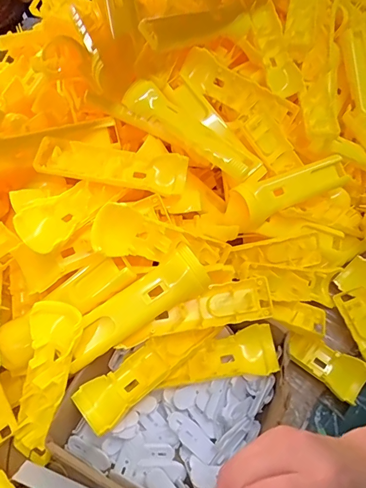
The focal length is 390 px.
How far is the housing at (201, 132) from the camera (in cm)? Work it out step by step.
Endpoints: (128, 87), (263, 175)
Actual size ≈ 19.0 cm
Size in pixels = √((263 - 128)² + (175 - 87)²) = 161 px
Distance from the camera = focal length · actual size / size in pixels = 390 · 19.0 / 161 = 46.0 cm
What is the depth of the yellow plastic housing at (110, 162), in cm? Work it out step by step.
Endpoints: (35, 156), (186, 176)
Actual size ≈ 16.9 cm
Size in pixels = √((186 - 35)² + (176 - 156)²) = 152 px
Distance from the camera = focal length · actual size / size in pixels = 390 · 16.9 / 152 = 43.4 cm
